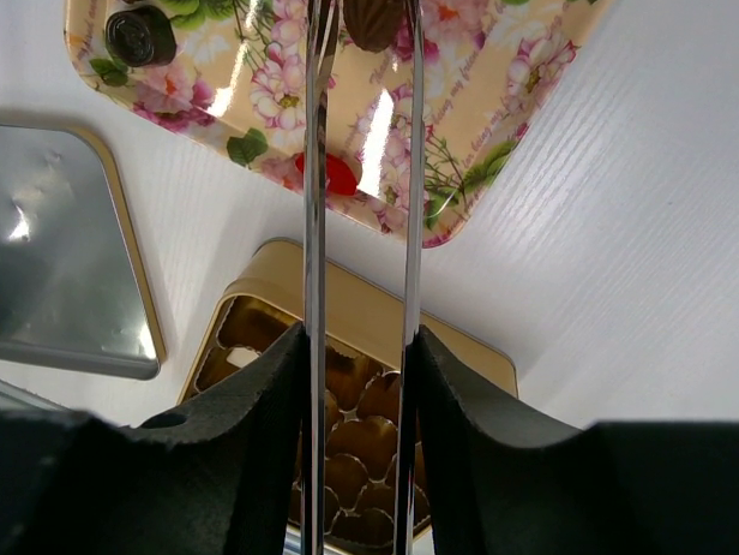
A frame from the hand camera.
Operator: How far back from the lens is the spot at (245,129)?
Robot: Approximately 242 mm.
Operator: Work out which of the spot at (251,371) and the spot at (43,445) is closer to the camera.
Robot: The spot at (43,445) is closer to the camera.
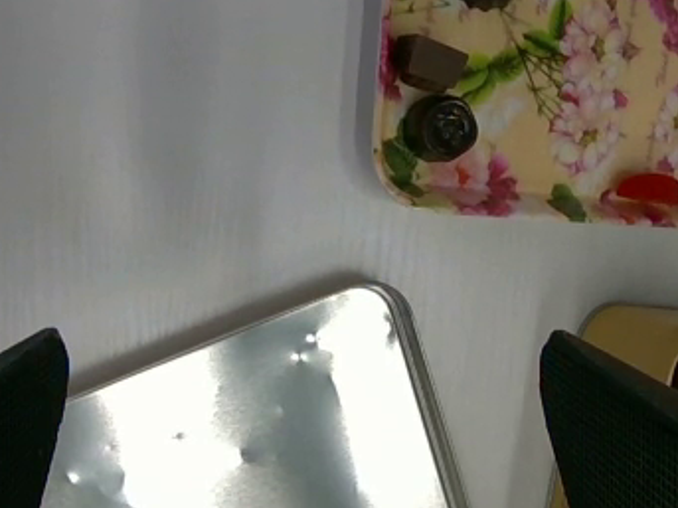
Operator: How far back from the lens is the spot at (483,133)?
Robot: Approximately 327 mm.
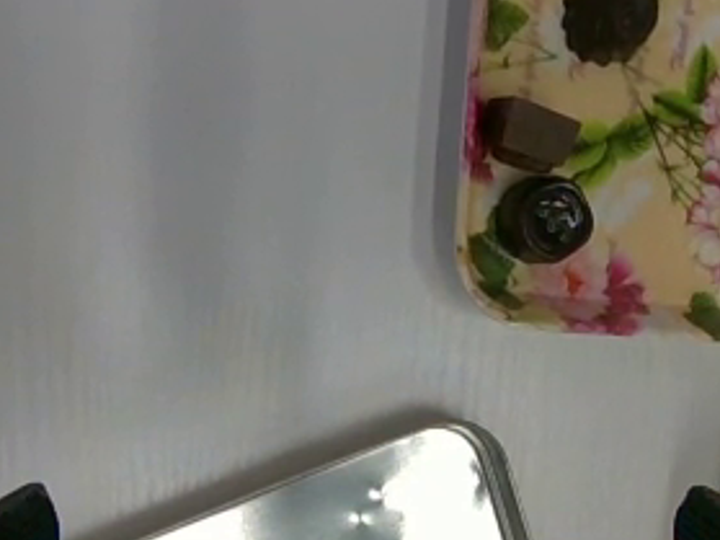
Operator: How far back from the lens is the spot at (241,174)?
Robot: Approximately 295 mm.
